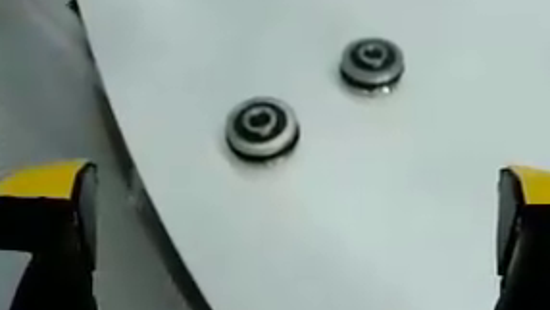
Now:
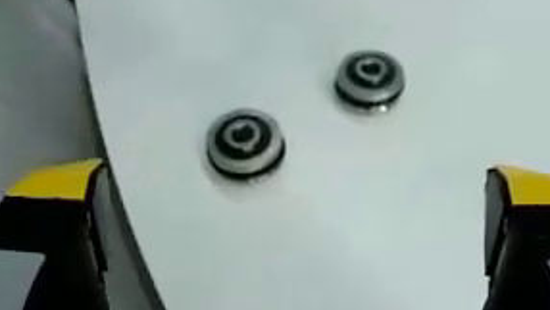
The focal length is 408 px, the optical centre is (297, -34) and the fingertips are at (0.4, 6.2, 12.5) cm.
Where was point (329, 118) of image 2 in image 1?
[336, 101]
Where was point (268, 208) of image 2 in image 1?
[286, 190]
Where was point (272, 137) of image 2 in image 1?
[287, 122]
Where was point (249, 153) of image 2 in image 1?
[266, 136]
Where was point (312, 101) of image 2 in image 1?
[319, 86]
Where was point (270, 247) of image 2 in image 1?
[293, 224]
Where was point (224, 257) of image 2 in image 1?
[250, 236]
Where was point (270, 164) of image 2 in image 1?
[286, 147]
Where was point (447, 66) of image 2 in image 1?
[442, 51]
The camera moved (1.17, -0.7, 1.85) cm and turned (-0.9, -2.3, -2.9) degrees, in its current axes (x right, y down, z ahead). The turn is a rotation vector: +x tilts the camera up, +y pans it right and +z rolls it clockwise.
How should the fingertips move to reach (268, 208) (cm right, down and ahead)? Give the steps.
Match in image 1: (286, 190)
Lens distortion: too large to triangulate
Depth: about 18.6 cm
Right of the camera: about -1.5 cm
Down from the camera: about 12.6 cm
Offset = (right, down, depth) - fingertips = (-1.5, 12.6, 18.6) - (0.4, 6.2, 12.5) = (-1.9, 6.4, 6.1) cm
Would closing now pinch that exact spot? no
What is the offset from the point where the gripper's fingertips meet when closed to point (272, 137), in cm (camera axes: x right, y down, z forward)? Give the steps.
Match in image 1: (287, 122)
Lens distortion: noticeable, but triangulation still works here
Corrected for the turn = (287, 122) rotated by (0.9, 2.3, 2.9) degrees = (296, 114)
Shift in x = 296 - 272 = 24 px
Pixels from centre = 296 - 297 = -1 px
Depth = (focal length * move right - pixels from centre * move ahead) / shift = (408 * 1.17 - (-1) * 1.85) / 24 = (477.36 - (-1.85)) / 24 = 479.21 / 24 = 20.0 cm
Right of the camera: about -1.3 cm
Down from the camera: about 8.9 cm
Offset = (right, down, depth) - fingertips = (-1.3, 8.9, 20.0) - (0.4, 6.2, 12.5) = (-1.7, 2.7, 7.5) cm
Would closing now pinch that exact spot? no
